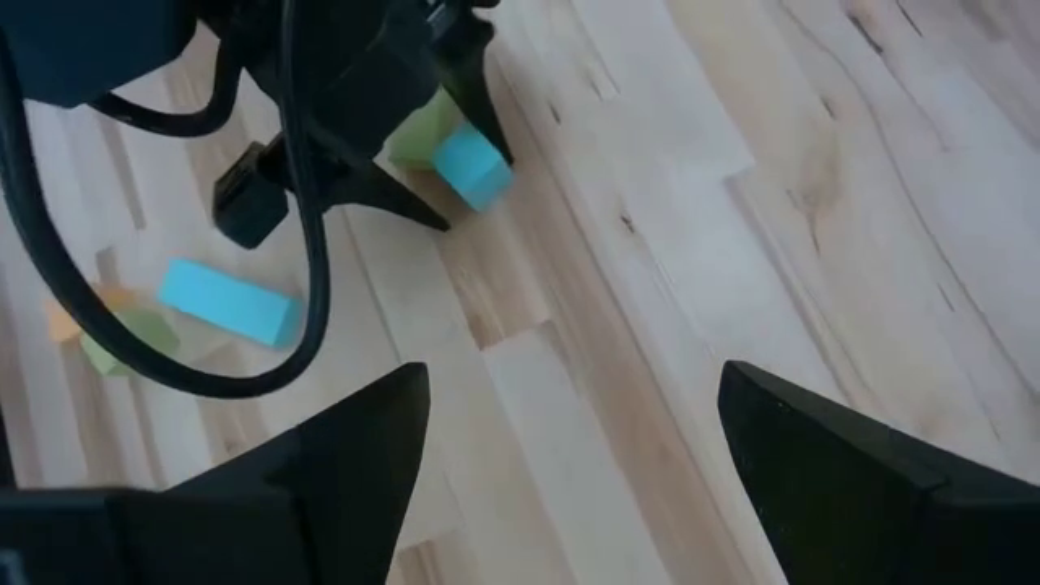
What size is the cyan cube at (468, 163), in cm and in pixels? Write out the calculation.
Actual size ~ 3.9 cm
Edges: (445, 140), (498, 192)
Size in the image = sqrt((498 - 445)**2 + (192 - 140)**2) = 74 px
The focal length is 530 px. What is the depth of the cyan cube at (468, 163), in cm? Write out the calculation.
Depth = focal length * actual size / size in the image = 530 * 3.9 / 74 = 27.9 cm
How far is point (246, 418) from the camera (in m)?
0.313
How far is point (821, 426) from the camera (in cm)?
7.6
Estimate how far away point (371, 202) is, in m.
0.258
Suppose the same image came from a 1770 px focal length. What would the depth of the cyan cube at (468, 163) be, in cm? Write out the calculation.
Depth = focal length * actual size / size in the image = 1770 * 3.9 / 74 = 93.3 cm
